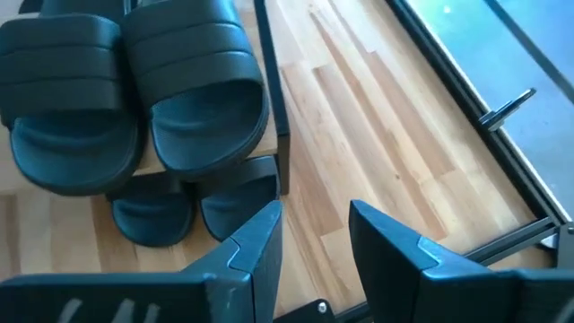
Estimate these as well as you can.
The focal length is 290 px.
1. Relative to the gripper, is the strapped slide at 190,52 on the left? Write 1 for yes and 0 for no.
1
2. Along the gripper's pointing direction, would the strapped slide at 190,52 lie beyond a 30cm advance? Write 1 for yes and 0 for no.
0
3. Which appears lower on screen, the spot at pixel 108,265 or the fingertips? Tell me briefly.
In the frame, the spot at pixel 108,265 appears lower than the fingertips.
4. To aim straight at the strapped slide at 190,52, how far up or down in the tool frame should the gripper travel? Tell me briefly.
Roughly 5.7cm up.
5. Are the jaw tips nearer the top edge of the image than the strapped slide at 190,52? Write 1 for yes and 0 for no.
0.
